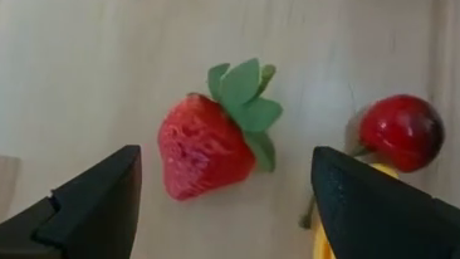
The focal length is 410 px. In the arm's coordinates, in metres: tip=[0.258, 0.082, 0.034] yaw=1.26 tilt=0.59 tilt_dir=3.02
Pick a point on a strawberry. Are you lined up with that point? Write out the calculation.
Strawberry: at (214, 140)
Where the gripper would land: (230, 165)
Gap right in the image ≈ -0.004 m
Gap up in the image ≈ 0.007 m
Image right, in the arm's axes = (cos(yaw), sin(yaw)) = (cos(1.26), sin(1.26)) = (0.306, 0.952)
Image up, in the arm's axes = (-sin(yaw), cos(yaw)) = (-0.952, 0.306)
Move = gap right × image right + gap up × image up = -0.004 × (0.306, 0.952) + 0.007 × (-0.952, 0.306) = (-0.008, -0.002) m
New position = tip + move = (0.258, 0.082) + (-0.008, -0.002) = (0.250, 0.080) m
Length of the move = √((-0.008)² + (-0.002)²) = 0.008 m
Lined up (within 0.02 m)? 0.008 < 0.02, so yes
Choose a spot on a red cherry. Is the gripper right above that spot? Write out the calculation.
Red cherry: at (401, 131)
Where the gripper would land: (230, 165)
Gap right in the image ≈ 0.054 m
Gap up in the image ≈ 0.010 m
Image right, in the arm's axes = (cos(yaw), sin(yaw)) = (cos(1.26), sin(1.26)) = (0.306, 0.952)
Image up, in the arm's axes = (-sin(yaw), cos(yaw)) = (-0.952, 0.306)
Move = gap right × image right + gap up × image up = 0.054 × (0.306, 0.952) + 0.010 × (-0.952, 0.306) = (0.007, 0.054) m
New position = tip + move = (0.258, 0.082) + (0.007, 0.054) = (0.265, 0.136) m
Length of the move = √(0.007² + 0.054²) = 0.054 m
Lined up (within 0.02 m)? 0.054 ≥ 0.02, so no
